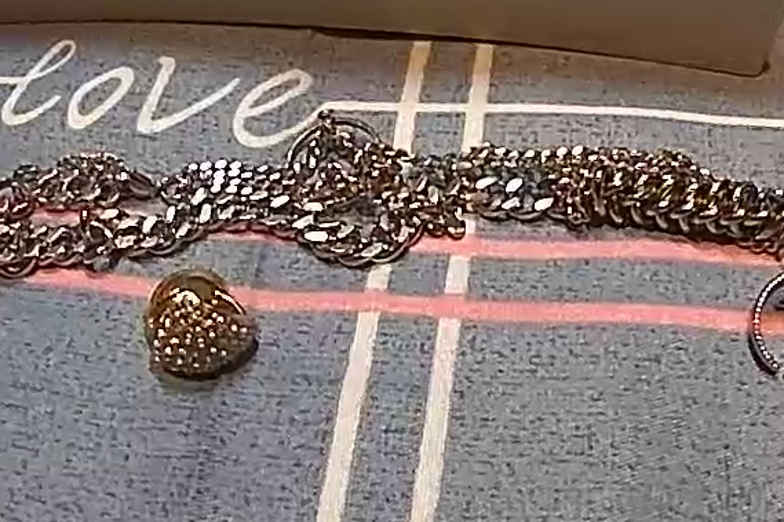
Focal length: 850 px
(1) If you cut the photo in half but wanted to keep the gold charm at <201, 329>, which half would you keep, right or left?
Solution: Left.
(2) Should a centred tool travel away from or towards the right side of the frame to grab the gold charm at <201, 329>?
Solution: Away from.
